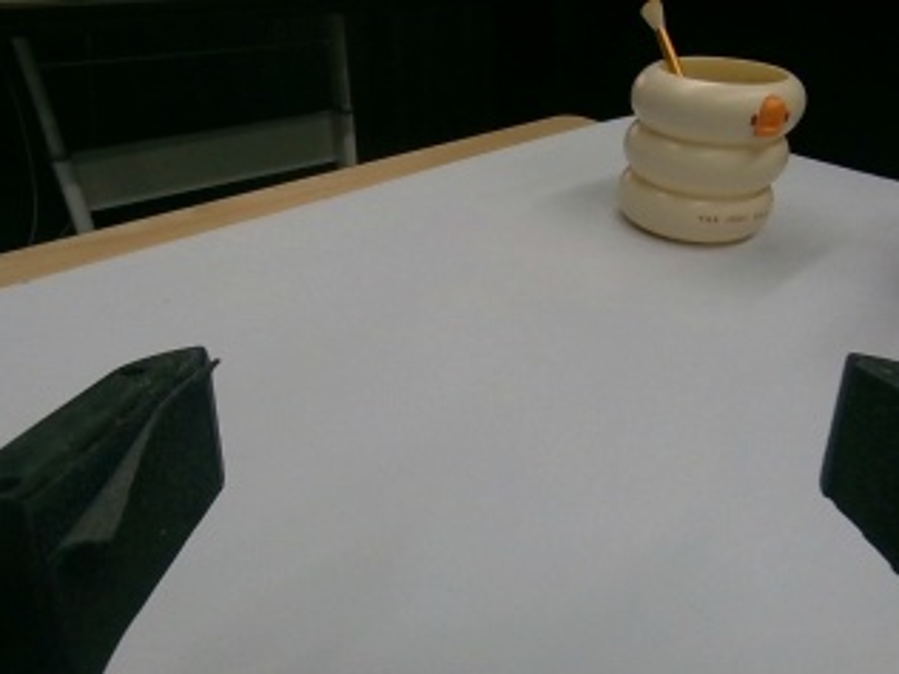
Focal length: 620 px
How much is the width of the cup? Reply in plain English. Edge to edge, the cup spans 9.6 cm.
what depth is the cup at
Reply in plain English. As far as I can tell, the cup is 35.2 cm from the camera.
